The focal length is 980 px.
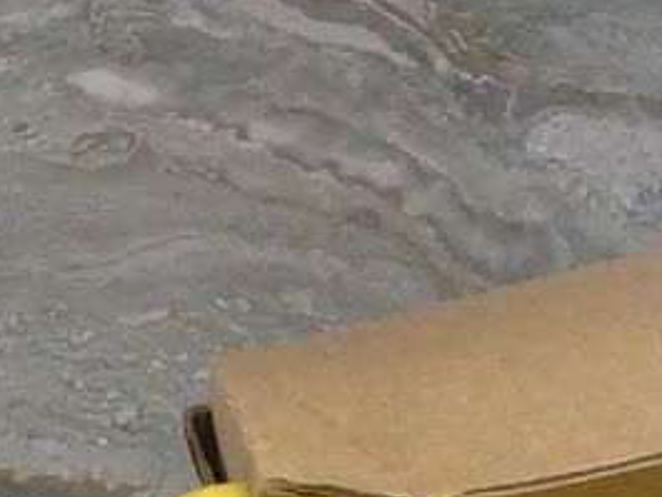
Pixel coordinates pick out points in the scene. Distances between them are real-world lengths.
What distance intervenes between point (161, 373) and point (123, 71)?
0.115 meters

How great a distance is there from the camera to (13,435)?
0.844 feet

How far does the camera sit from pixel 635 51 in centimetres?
33.4

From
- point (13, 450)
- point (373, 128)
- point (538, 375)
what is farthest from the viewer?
point (373, 128)

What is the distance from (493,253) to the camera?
29.0 cm

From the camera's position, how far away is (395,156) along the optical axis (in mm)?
309

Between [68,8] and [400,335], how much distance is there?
0.272 metres

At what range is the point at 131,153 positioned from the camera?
30.9cm

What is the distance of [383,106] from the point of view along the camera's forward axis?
32.1 cm

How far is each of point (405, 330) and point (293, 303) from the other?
0.546 ft

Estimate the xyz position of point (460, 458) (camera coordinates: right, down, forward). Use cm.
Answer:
(1.2, 1.9, 9.4)

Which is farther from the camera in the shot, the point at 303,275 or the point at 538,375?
the point at 303,275

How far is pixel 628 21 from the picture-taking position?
342mm

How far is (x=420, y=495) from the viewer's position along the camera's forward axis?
0.088 m

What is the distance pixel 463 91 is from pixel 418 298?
0.080 metres

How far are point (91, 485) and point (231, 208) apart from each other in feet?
0.302

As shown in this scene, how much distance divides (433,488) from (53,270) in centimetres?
21.5

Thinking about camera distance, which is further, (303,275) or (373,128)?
(373,128)

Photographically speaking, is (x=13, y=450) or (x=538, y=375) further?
(x=13, y=450)

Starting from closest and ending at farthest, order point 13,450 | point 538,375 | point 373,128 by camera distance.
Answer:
point 538,375
point 13,450
point 373,128

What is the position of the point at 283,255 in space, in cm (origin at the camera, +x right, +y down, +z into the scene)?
(-1.4, 0.2, 28.9)

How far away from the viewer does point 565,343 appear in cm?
11.1

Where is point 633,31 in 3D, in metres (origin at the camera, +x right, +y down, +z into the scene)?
(0.102, -0.074, 0.339)
